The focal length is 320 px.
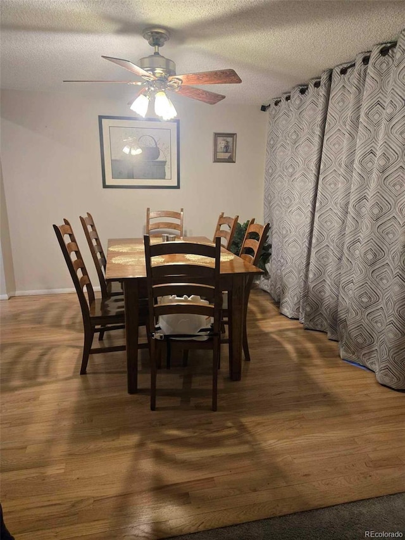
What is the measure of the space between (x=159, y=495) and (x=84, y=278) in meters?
1.48

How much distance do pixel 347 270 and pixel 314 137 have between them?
1.32m

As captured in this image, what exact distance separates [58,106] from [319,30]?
9.27ft

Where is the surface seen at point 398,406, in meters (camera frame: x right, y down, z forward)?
(1.25, 0.87, 2.06)

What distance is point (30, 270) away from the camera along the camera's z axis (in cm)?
394

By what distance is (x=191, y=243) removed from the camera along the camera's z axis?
175cm

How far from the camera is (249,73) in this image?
2883 mm

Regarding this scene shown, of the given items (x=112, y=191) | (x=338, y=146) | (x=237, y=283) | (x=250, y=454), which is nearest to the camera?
(x=250, y=454)

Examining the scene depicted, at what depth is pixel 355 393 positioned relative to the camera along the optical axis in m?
2.17

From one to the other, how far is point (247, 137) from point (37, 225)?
9.22ft

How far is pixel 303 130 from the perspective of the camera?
124 inches

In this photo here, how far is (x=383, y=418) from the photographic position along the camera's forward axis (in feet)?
6.37

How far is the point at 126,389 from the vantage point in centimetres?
216

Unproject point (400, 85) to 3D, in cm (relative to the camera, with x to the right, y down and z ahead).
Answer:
(127, -118, 206)

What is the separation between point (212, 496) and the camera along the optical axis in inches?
56.4

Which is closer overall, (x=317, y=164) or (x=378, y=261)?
(x=378, y=261)

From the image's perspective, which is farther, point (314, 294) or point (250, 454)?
point (314, 294)

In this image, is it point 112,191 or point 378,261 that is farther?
point 112,191

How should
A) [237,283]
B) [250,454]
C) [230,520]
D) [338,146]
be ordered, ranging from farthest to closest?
1. [338,146]
2. [237,283]
3. [250,454]
4. [230,520]

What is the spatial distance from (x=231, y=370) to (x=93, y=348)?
3.47ft

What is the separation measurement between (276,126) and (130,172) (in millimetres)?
1808

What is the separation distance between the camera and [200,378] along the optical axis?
90.8 inches

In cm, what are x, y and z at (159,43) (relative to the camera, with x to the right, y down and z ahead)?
(-29, -151, 214)
